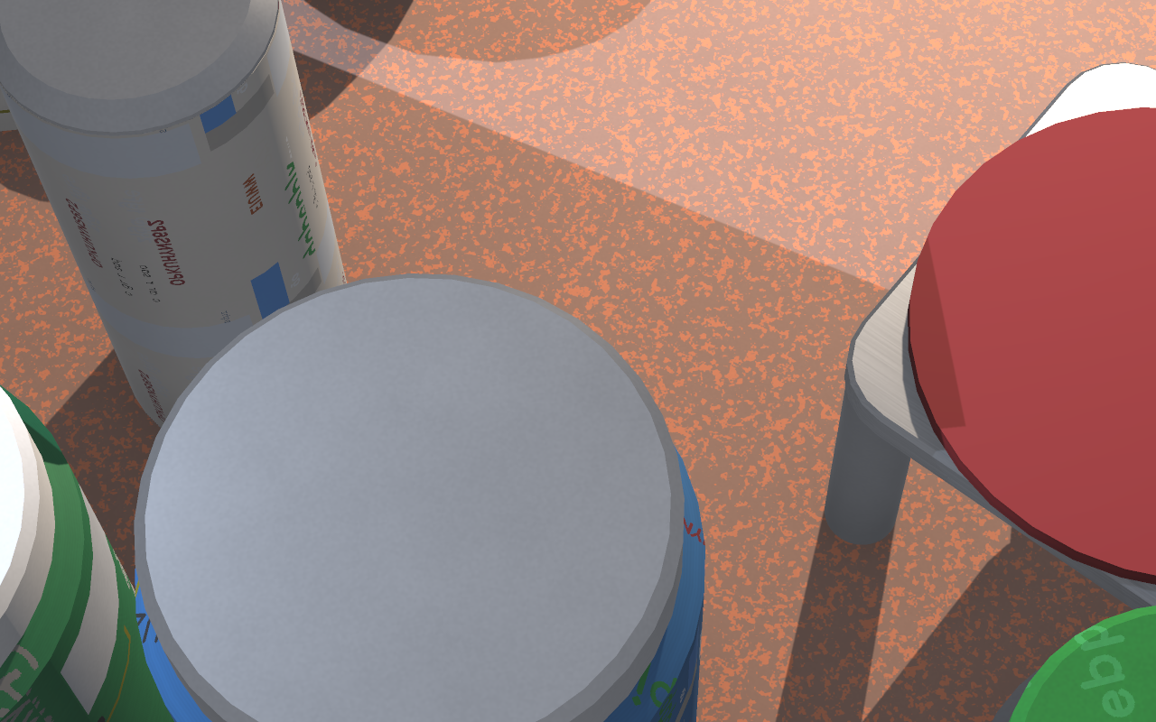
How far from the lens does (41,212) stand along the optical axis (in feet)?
1.74

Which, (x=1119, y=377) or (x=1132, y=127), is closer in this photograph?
(x=1119, y=377)

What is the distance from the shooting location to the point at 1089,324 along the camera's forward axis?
1.405 ft

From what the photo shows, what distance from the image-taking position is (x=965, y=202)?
0.44 metres

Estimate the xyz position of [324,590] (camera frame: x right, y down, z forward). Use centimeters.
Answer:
(-3.6, 3.3, 31.8)

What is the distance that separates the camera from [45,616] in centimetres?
37.3

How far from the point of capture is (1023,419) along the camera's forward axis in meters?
0.42

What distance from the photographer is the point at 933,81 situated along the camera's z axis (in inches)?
21.37

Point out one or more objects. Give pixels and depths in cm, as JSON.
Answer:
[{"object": "can", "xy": [172, 170], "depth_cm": 39.7}]

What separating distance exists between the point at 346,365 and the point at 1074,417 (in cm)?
15.4

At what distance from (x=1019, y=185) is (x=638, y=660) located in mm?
169

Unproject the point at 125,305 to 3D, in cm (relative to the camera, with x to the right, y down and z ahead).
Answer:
(-9.0, -1.1, 44.3)

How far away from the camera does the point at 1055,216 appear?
44.0 cm

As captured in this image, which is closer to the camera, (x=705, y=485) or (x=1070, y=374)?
(x=1070, y=374)

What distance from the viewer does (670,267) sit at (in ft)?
1.71

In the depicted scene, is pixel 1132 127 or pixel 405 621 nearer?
pixel 405 621

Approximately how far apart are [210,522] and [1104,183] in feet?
0.68

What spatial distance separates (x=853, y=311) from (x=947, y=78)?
7.0cm
